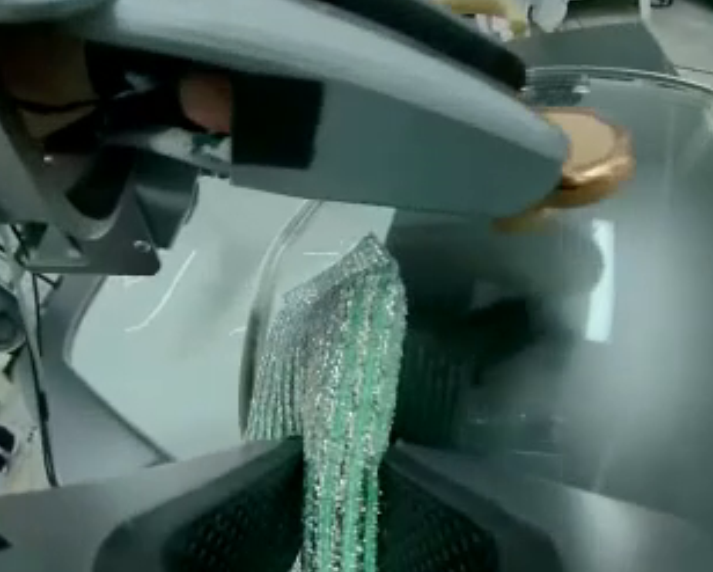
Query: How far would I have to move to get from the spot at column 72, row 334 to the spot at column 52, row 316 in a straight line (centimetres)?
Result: I get 13.7cm.
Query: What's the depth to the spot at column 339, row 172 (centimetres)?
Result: Approximately 9.8cm.
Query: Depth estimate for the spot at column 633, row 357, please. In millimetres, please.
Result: It's roughly 127mm from the lens.
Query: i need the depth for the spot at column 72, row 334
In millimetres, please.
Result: 402mm or so.
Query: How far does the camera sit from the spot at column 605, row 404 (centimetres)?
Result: 12.5cm, roughly.
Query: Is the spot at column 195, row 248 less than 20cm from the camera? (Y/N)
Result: N
